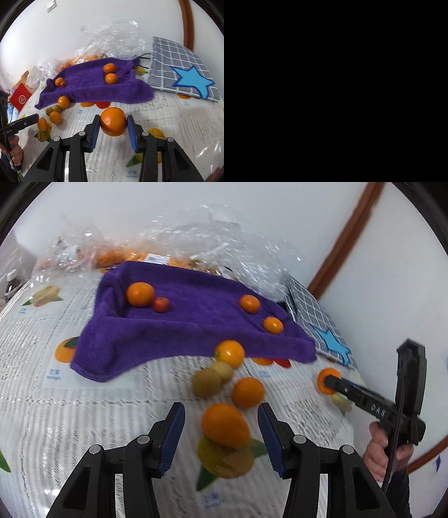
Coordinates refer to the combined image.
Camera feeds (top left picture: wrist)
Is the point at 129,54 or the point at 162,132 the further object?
the point at 129,54

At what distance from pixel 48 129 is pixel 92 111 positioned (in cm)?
13.4

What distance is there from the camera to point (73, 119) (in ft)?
0.584

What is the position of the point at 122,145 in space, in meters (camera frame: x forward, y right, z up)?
(0.120, 0.014, -0.079)

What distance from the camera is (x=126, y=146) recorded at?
0.117 meters

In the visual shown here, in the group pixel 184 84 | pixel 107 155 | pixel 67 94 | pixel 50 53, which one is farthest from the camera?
pixel 50 53

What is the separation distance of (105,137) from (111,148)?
0.024 meters

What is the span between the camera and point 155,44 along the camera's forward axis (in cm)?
28.1

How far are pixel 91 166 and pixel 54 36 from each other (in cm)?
72.6

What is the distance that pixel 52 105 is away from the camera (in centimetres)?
23.5

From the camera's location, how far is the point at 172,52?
0.827ft

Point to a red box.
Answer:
(20, 98)

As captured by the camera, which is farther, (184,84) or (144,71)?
(144,71)

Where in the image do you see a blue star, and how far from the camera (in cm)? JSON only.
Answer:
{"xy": [185, 72], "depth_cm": 19.0}

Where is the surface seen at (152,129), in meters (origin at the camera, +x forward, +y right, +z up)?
(0.129, 0.066, -0.059)

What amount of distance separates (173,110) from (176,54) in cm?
25.6

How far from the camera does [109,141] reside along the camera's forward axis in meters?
0.128

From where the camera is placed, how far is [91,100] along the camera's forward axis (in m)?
0.207

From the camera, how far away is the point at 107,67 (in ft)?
0.908
